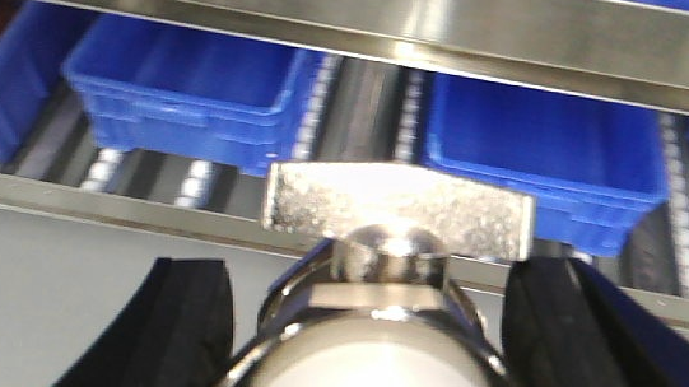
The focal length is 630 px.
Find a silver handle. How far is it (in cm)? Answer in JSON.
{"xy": [396, 210], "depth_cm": 9.9}
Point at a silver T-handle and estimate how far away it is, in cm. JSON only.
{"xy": [383, 369], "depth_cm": 8.9}
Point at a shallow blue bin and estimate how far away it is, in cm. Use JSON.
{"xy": [546, 147], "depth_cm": 101.0}
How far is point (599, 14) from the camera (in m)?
0.479
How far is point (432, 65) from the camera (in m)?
0.526
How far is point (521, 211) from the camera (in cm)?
10.2
